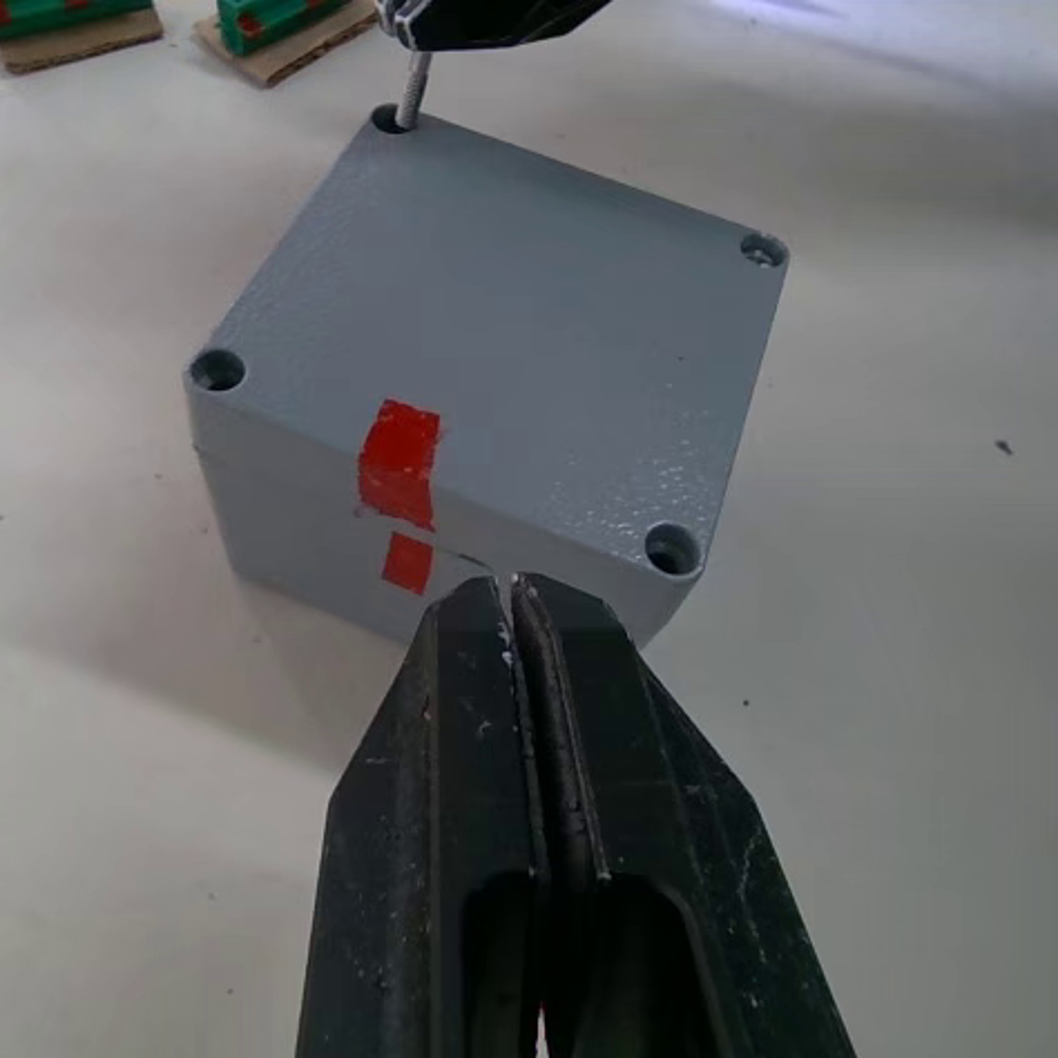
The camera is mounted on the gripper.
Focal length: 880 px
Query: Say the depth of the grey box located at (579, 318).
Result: 13.5cm
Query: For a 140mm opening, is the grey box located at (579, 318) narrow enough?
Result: yes
